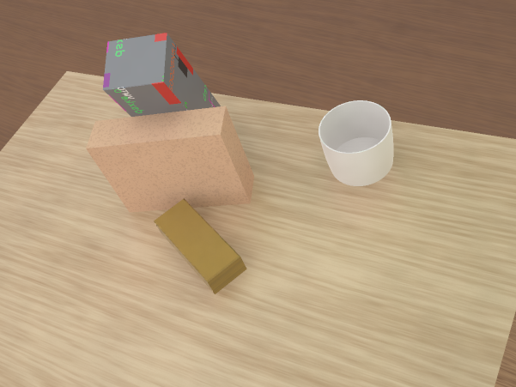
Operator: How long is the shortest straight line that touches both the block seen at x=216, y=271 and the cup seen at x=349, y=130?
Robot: 10.8 cm
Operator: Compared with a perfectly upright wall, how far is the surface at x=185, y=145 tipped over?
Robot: 0 degrees
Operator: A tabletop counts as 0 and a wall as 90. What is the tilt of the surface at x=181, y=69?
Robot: 90 degrees
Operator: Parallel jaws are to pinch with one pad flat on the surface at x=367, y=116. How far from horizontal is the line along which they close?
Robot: 1 degree
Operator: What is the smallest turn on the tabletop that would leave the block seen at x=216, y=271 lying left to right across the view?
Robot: 53 degrees
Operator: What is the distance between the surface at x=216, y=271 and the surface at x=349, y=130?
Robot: 17.5 cm
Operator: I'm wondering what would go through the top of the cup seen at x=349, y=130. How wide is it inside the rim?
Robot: 5.7 cm
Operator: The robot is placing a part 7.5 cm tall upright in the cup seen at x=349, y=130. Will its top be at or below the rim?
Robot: no
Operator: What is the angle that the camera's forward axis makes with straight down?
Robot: 42 degrees
